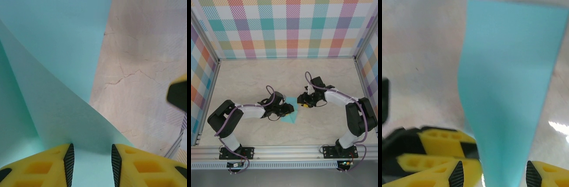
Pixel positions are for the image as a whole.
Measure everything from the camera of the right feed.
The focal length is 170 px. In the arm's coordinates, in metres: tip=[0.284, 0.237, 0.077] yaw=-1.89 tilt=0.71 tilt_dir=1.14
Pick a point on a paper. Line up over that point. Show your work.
Paper: at (511, 87)
Going straight down, the gripper lands at: (547, 123)
Error right in the image ~ -0.037 m
Error up in the image ~ 0.025 m
Image right, in the arm's axes = (cos(yaw), sin(yaw)) = (cos(-1.89), sin(-1.89)) = (-0.314, -0.949)
Image up, in the arm's axes = (-sin(yaw), cos(yaw)) = (0.949, -0.314)
Move = error right * image right + error up * image up = -0.037 * (-0.314, -0.949) + 0.025 * (0.949, -0.314) = (0.035, 0.027) m
New position = tip + move = (0.284, 0.237) + (0.035, 0.027) = (0.319, 0.264) m
Length of the move = sqrt(0.035**2 + 0.027**2) = 0.044 m
Lined up already (within 0.02 m)? 0.044 >= 0.02, so no
